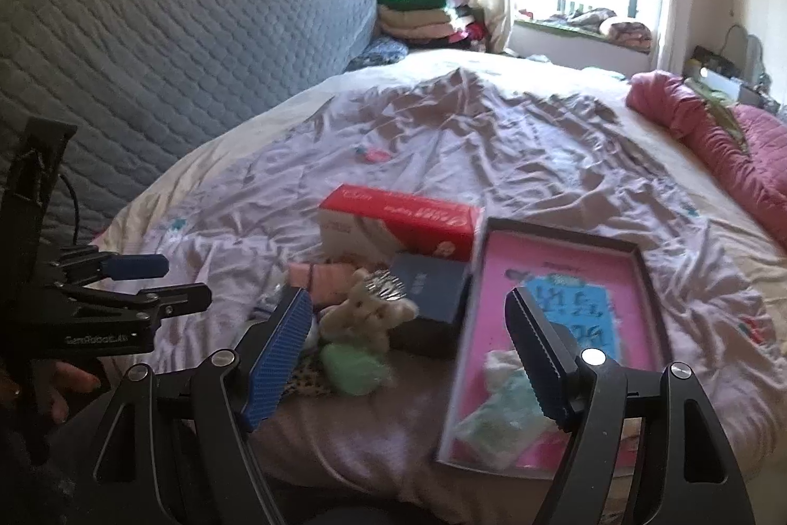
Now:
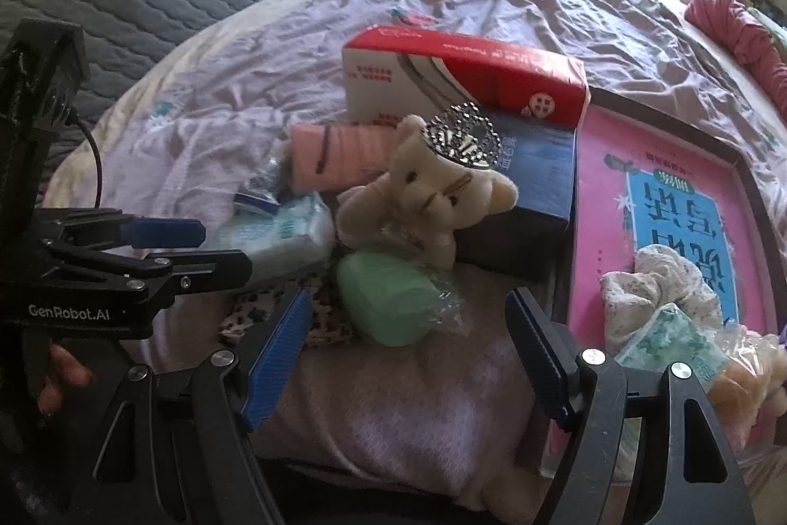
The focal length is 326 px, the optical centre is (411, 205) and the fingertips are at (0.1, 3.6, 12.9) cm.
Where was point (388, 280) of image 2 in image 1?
[350, 357]
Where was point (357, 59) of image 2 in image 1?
[328, 216]
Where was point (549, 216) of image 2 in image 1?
[439, 322]
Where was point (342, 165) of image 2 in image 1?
[321, 290]
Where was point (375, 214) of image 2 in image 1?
[342, 321]
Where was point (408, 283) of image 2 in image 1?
[361, 358]
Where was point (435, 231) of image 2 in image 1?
[375, 331]
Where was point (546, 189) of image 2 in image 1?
[440, 305]
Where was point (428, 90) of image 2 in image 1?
[374, 240]
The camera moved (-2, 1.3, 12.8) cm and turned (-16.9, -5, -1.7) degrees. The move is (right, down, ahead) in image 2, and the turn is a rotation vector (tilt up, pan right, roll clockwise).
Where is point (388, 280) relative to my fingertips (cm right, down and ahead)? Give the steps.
In image 1: (350, 357)
Lens distortion: too large to triangulate
Estimated depth ≈ 14.4 cm
Right of the camera = (x - centre x) * depth / focal length = (388 - 411) * 14.4 / 326 = -1.0 cm
Down from the camera = (y - centre y) * depth / focal length = (280 - 205) * 14.4 / 326 = 3.3 cm
From the fingertips = (right, down, depth) - fingertips = (-1.0, 3.3, 14.4) - (0.1, 3.6, 12.9) = (-1.1, -0.3, 1.5) cm
Between the fingers? maybe
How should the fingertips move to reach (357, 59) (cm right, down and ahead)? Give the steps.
In image 1: (328, 216)
Lens distortion: too large to triangulate
Estimated depth ≈ 21.9 cm
Right of the camera ≈ -4.0 cm
Down from the camera ≈ -10.7 cm
From the fingertips = (right, down, depth) - fingertips = (-4.0, -10.7, 21.9) - (0.1, 3.6, 12.9) = (-4.1, -14.3, 9.0) cm
Between the fingers? no
